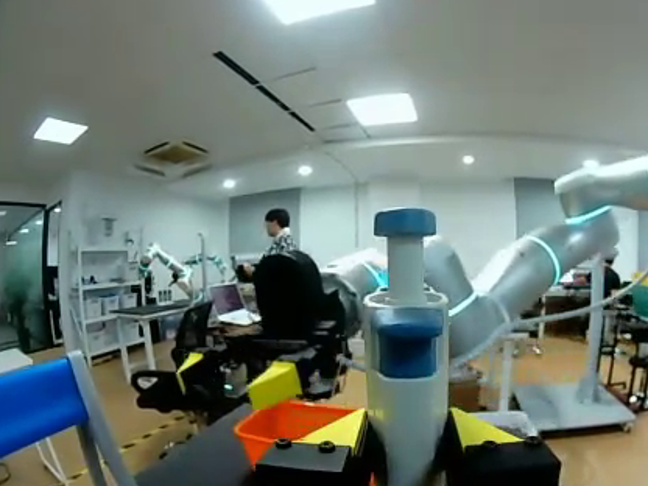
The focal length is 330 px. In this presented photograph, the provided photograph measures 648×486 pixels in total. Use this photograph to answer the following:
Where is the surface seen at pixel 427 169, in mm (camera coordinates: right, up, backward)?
(1491, 1132, -4677)

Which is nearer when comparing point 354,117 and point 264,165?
point 354,117

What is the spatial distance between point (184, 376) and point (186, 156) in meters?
4.426

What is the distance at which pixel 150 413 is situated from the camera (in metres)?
2.174

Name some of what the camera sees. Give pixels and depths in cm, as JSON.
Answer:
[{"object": "pipette", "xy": [405, 429], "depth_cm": 8.3}]

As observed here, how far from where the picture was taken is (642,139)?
7.740ft

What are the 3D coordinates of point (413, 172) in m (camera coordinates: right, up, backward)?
(1.339, 1.119, -4.913)

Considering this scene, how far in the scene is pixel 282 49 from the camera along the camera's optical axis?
81.94 inches

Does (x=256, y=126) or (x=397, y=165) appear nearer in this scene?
(x=256, y=126)

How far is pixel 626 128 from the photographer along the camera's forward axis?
2.295 meters

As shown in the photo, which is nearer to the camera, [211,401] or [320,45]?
[211,401]

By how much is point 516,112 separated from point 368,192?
9.783ft

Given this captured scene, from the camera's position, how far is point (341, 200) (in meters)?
5.693

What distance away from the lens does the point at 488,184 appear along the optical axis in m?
4.759

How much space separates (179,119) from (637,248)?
22.095 feet

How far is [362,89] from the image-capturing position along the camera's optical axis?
2.697 meters

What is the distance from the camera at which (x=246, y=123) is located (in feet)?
10.981

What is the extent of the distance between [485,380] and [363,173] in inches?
140.35
